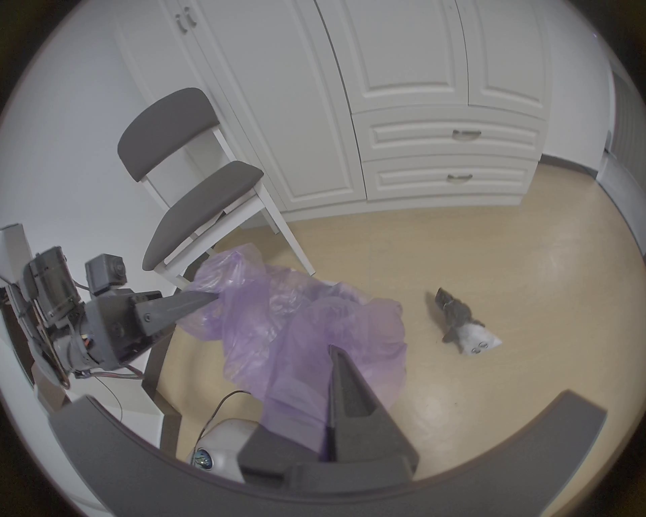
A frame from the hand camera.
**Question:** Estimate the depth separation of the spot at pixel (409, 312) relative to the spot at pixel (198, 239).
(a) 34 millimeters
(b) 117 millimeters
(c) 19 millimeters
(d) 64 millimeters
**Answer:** (b) 117 millimeters

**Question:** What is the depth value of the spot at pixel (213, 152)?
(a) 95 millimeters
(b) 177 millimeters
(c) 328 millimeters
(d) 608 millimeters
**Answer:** (d) 608 millimeters

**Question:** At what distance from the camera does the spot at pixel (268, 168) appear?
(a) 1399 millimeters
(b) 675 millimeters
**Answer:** (b) 675 millimeters

